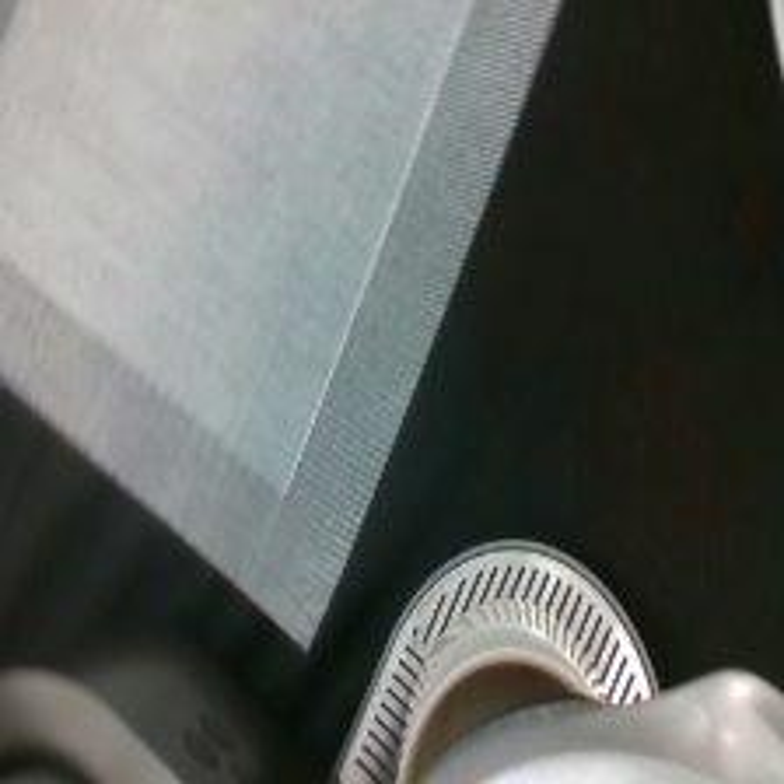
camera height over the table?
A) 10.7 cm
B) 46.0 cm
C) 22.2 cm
B
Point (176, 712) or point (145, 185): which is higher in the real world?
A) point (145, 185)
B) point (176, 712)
B
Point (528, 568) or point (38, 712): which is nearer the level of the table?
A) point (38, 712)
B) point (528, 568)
B
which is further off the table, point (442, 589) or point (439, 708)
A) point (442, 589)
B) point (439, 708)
B
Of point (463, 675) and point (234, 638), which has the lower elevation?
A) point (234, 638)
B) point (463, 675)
A
